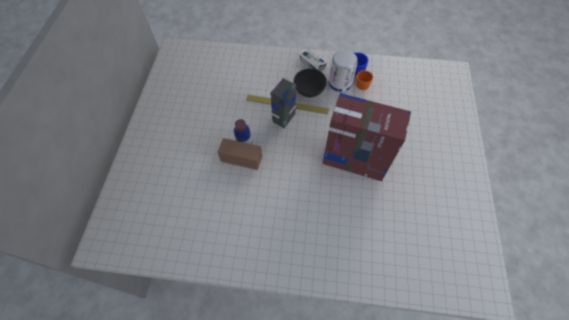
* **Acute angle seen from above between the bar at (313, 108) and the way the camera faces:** 76°
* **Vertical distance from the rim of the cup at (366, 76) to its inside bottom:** 3.4 centimeters
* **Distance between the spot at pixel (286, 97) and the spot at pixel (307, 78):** 21.8 centimeters
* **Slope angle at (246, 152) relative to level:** 0°
